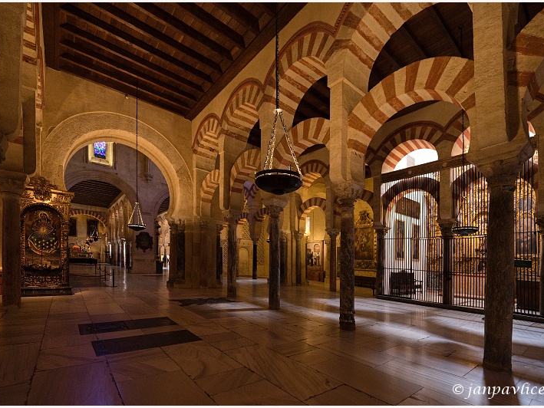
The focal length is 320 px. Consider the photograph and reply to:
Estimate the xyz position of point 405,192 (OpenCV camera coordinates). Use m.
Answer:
(3.74, -0.33, 8.83)

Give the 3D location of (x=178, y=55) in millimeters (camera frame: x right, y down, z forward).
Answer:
(-2088, -3327, 7240)

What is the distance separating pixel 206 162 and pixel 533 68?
817cm

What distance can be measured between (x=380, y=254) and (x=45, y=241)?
837 centimetres

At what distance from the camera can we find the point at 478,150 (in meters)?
3.14

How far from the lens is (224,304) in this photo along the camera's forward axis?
21.9ft

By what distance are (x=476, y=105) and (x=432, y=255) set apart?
9620 mm

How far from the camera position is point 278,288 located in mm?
6171

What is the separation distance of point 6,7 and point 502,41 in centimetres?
532

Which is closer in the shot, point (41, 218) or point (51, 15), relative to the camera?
point (51, 15)

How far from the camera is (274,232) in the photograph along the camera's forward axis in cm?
638

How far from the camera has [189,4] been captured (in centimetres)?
580

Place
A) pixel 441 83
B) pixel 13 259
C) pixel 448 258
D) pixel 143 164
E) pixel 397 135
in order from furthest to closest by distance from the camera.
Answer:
pixel 143 164 → pixel 397 135 → pixel 448 258 → pixel 13 259 → pixel 441 83

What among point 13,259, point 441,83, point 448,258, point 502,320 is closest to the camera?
point 502,320

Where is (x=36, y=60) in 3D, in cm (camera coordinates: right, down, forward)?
(-395, -242, 550)

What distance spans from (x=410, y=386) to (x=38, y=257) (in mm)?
8233

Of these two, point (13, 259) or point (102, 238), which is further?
point (102, 238)

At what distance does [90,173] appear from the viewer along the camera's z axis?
15295mm

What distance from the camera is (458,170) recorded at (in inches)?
295

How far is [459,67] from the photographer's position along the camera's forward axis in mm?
4082

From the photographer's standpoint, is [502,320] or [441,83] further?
[441,83]

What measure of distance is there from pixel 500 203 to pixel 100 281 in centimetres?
1145

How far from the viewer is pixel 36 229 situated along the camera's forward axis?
7.57 metres
